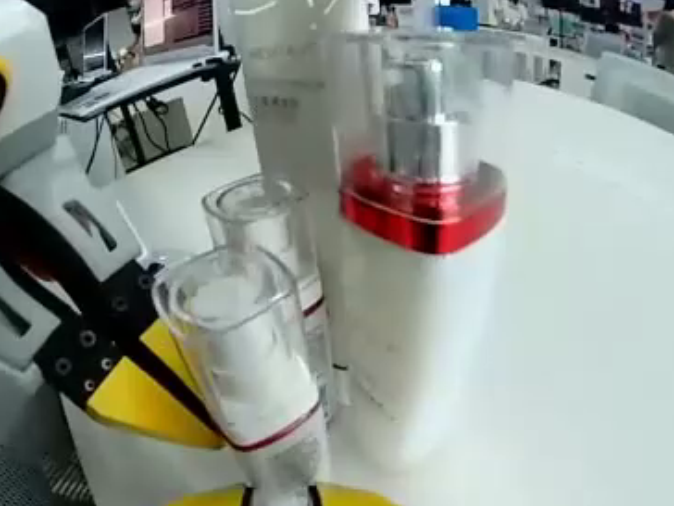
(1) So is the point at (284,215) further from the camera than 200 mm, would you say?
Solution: No
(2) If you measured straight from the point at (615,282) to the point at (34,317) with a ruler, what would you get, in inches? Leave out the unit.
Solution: 13.8
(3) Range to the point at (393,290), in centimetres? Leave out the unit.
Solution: 10.3
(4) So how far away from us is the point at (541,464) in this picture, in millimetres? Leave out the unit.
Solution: 147
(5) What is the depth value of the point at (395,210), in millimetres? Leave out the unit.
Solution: 91
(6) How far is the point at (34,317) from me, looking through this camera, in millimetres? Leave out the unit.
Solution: 99
